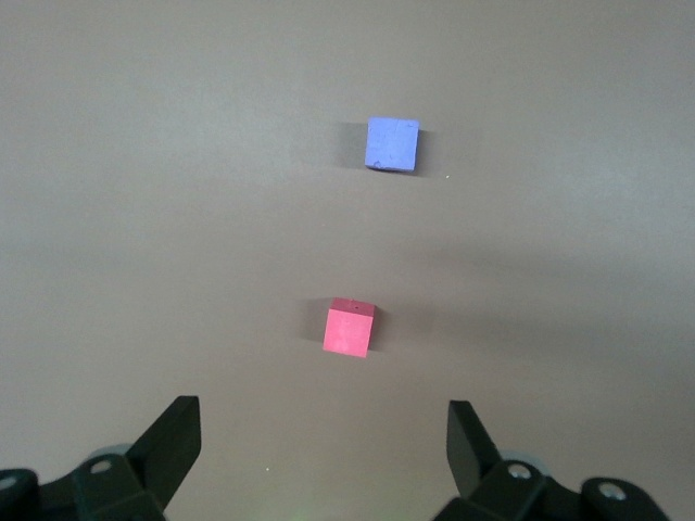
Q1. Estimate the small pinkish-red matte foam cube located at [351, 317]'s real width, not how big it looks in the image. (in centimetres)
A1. 5.8 centimetres.

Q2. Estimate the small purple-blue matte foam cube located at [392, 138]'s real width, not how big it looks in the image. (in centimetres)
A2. 6.0 centimetres.

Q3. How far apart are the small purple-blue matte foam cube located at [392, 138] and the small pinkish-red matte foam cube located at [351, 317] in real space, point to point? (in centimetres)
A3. 23.5 centimetres.

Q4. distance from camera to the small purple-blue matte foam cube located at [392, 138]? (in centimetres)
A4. 51.6 centimetres.

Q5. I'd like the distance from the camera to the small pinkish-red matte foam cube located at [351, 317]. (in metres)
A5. 0.560 metres.

